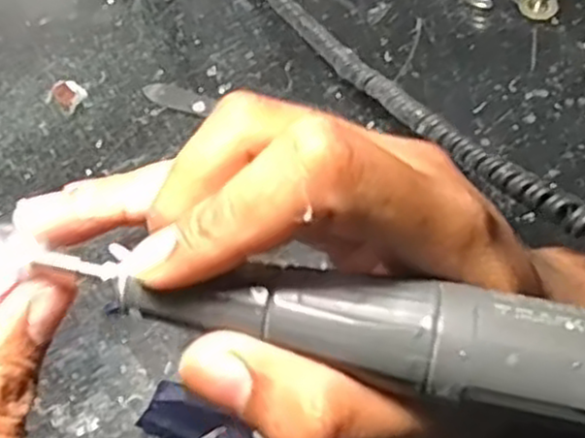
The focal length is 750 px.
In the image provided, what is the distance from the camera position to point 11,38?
44.8 cm

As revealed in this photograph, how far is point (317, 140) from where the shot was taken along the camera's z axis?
0.147m

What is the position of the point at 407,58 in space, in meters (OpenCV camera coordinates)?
(0.064, -0.089, 0.398)

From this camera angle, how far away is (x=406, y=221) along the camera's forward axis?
0.159 meters

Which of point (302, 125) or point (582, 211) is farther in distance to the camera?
point (582, 211)

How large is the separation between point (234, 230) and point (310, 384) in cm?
3.7

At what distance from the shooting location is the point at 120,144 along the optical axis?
0.392 metres

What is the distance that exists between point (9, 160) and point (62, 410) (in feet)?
0.464

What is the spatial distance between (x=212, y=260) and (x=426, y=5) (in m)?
0.305

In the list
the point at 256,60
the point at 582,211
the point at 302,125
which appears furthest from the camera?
the point at 256,60

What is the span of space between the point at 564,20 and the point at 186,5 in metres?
0.223

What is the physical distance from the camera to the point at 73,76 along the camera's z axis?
0.423m

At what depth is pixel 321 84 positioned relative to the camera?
39.4cm

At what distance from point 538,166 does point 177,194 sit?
0.224 meters

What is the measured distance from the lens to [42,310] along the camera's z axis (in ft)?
0.617

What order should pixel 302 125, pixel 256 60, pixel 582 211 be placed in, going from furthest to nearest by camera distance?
pixel 256 60
pixel 582 211
pixel 302 125

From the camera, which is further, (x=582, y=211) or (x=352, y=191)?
(x=582, y=211)

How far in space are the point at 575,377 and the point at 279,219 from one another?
70 mm

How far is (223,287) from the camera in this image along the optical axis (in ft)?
0.566

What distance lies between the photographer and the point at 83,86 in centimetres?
41.6

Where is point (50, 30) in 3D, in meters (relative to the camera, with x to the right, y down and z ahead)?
(-0.143, -0.114, 0.447)

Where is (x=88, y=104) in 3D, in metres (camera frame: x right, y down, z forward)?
(-0.109, -0.064, 0.410)
